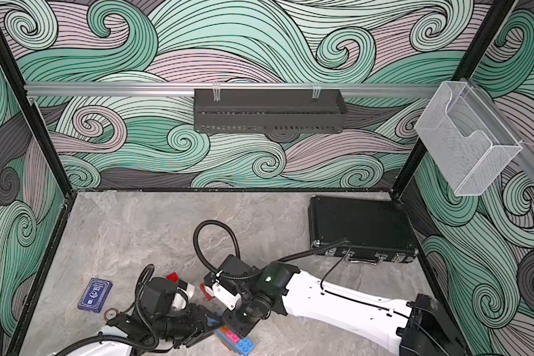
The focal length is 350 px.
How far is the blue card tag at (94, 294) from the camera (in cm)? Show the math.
Edge pixels: (88, 311), (101, 278)
Real size ≈ 9.4 cm
Size in pixels = √((101 − 88)² + (311 − 278)²) = 35 px
Distance from the camera = focal length × real size ÷ size in pixels = 350 × 9.4 ÷ 35 = 94.0 cm
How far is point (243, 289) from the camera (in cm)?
63.2
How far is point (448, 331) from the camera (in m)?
0.469
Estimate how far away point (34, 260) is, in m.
1.068
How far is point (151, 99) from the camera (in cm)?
102.4
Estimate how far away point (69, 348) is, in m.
0.515
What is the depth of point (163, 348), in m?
0.730
